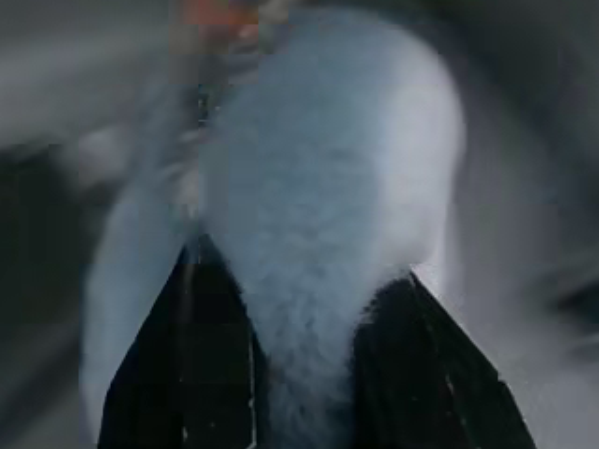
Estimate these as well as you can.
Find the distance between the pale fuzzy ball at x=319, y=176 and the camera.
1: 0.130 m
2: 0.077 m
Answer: 2
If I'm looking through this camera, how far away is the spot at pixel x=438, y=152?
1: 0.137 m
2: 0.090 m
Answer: 2
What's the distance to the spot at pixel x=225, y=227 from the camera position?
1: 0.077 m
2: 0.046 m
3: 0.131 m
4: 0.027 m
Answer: 1
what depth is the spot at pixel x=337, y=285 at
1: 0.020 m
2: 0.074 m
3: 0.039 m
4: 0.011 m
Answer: 2
